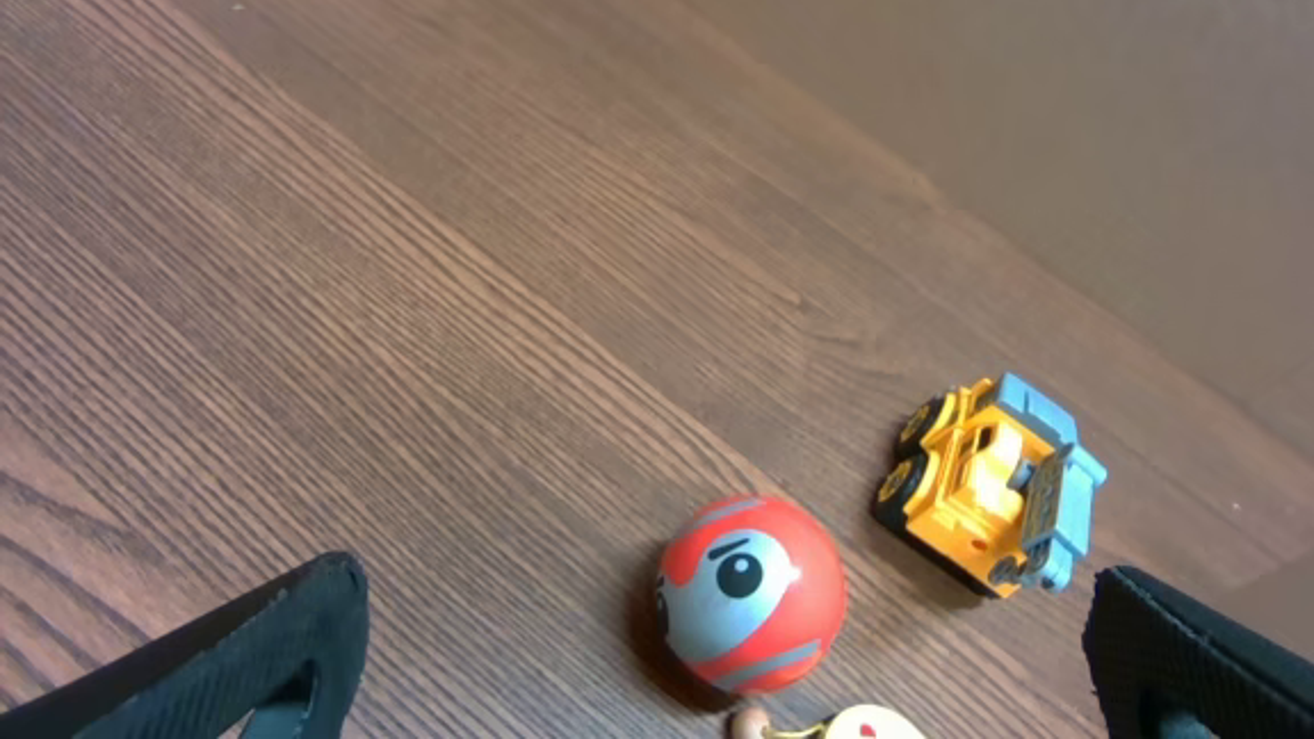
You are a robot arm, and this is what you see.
**Question:** In terms of actual size, which is smaller: the yellow toy truck or the round red toy?
**Answer:** round red toy

**Question:** Pretend the robot grabs the round red toy and brings it to the yellow toy truck. Does the gripper carry it left or right in the frame?
**Answer:** right

